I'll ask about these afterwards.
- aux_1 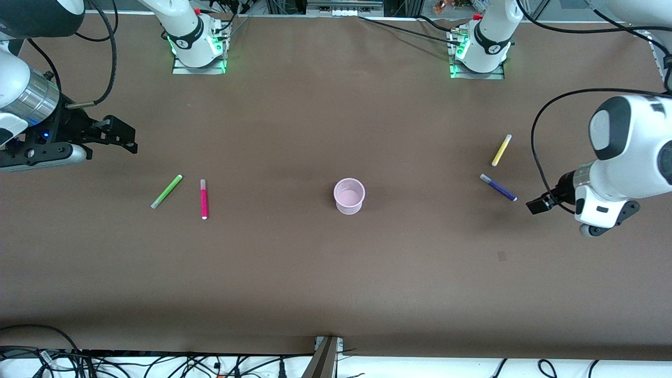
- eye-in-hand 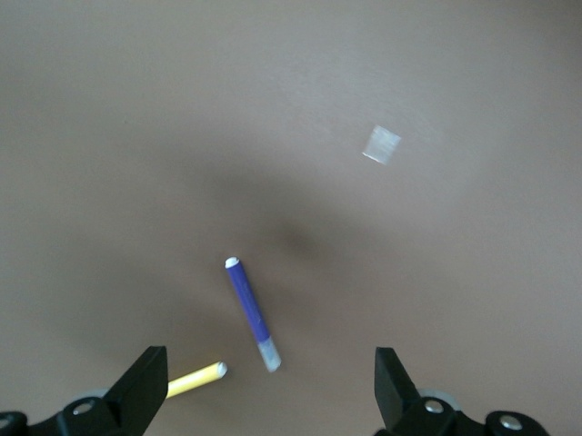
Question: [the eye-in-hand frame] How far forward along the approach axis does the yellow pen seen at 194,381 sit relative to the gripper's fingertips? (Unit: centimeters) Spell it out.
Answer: twenty-two centimetres

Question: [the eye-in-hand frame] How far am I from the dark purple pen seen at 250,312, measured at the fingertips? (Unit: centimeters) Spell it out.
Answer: twenty-two centimetres

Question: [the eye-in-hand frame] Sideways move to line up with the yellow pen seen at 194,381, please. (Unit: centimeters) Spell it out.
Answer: left by ten centimetres

